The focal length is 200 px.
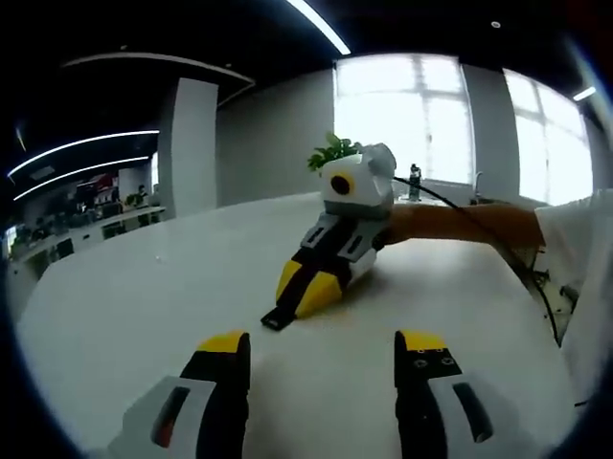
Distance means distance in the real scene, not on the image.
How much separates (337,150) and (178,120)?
99.99 inches

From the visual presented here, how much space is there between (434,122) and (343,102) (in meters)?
1.17

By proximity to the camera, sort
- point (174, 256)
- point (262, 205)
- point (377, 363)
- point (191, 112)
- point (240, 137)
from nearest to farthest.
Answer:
1. point (377, 363)
2. point (174, 256)
3. point (262, 205)
4. point (191, 112)
5. point (240, 137)

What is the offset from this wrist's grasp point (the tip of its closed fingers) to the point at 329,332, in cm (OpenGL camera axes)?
(1.4, -2.6, -3.2)

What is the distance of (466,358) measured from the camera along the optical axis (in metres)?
0.10

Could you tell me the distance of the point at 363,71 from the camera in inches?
74.66

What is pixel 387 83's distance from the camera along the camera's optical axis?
1845 mm

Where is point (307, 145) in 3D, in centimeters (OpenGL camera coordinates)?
(-10.1, 123.0, -243.4)

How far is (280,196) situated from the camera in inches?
110.33

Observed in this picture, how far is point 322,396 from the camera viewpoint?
98 millimetres

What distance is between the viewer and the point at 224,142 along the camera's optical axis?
3042 mm

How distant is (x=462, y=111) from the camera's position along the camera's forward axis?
1.55 m

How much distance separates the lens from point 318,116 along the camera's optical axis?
7.437ft

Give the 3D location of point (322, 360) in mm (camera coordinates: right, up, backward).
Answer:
(5, -86, -127)

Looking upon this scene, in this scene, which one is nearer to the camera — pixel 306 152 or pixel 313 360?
pixel 313 360

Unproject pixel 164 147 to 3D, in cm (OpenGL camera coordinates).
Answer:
(-218.2, 133.8, -208.4)

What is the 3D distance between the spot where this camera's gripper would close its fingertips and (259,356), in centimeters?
5.3

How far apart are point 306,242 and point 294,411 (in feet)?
0.54

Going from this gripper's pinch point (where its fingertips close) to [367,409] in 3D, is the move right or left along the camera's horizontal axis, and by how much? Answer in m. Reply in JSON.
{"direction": "right", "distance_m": 0.033}

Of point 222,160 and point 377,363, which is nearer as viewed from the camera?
point 377,363

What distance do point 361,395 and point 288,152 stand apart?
2.82m

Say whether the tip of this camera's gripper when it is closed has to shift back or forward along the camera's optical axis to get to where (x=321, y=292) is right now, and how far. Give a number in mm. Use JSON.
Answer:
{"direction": "forward", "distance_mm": 48}

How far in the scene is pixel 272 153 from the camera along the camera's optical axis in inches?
105.43

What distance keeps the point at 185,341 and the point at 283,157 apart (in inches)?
110.03

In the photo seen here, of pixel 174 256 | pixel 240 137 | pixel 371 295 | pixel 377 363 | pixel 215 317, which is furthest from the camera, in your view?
pixel 240 137

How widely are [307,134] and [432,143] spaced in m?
1.56

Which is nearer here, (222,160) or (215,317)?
(215,317)
